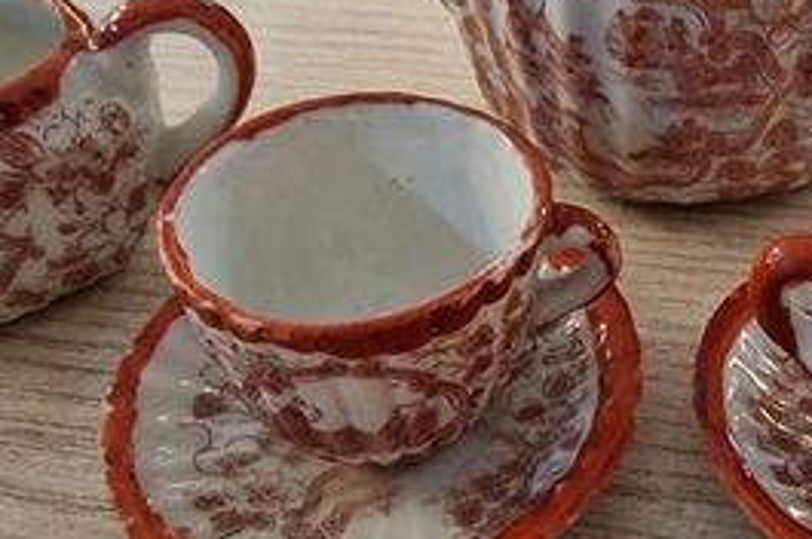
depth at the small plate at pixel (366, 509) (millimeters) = 315
